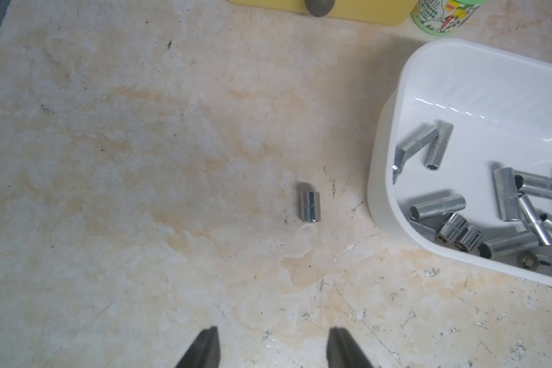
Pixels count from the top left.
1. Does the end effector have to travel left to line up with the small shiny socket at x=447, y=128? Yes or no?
No
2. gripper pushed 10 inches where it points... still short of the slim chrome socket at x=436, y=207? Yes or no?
No
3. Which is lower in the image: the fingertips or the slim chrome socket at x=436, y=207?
The fingertips
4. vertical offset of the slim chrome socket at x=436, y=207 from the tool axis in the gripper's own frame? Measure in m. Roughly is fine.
Down by 0.03 metres
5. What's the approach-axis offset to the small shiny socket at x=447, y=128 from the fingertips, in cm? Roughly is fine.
20 centimetres
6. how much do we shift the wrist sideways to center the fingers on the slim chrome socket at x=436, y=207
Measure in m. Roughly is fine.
Right by 0.15 metres
